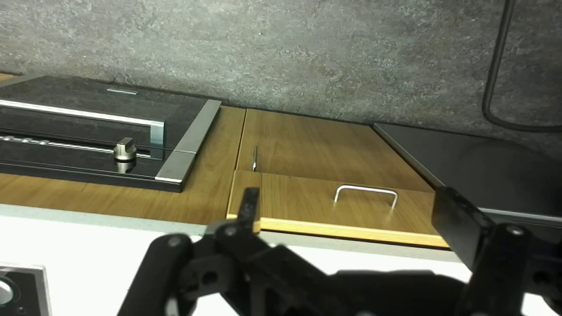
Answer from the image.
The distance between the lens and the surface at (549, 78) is 126 cm.
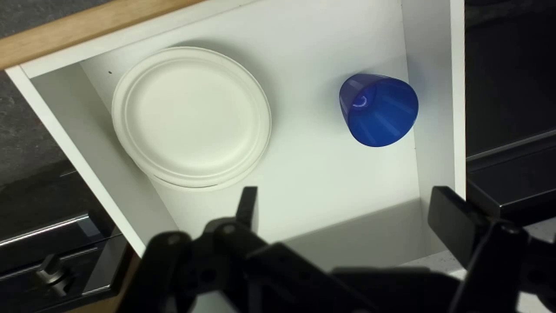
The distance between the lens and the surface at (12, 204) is 79 cm.
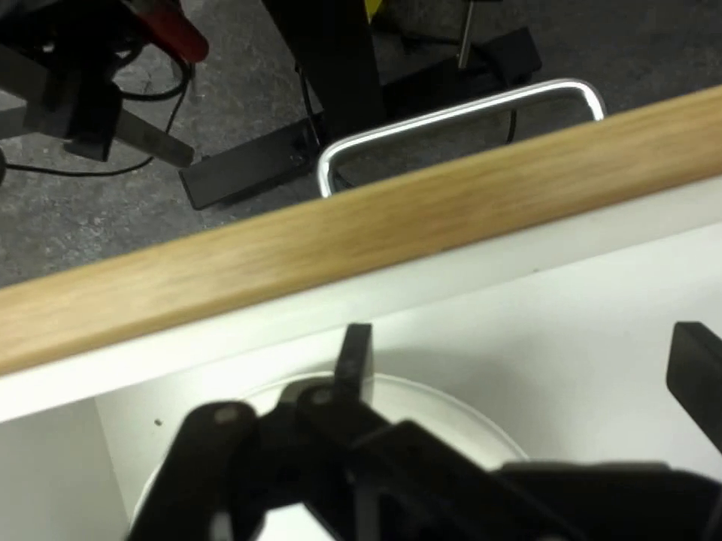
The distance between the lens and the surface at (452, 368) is 25 cm.
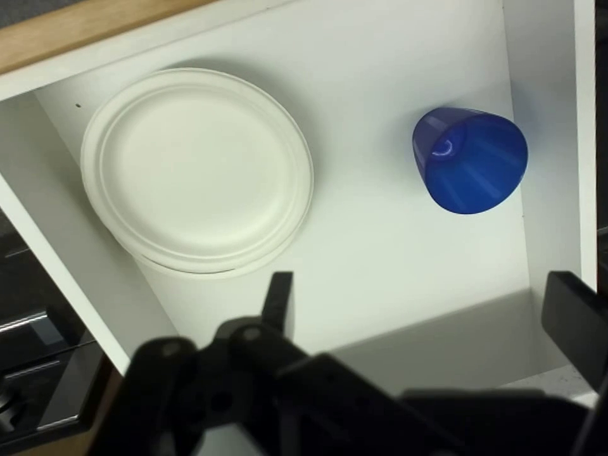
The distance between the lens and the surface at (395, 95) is 39 cm.
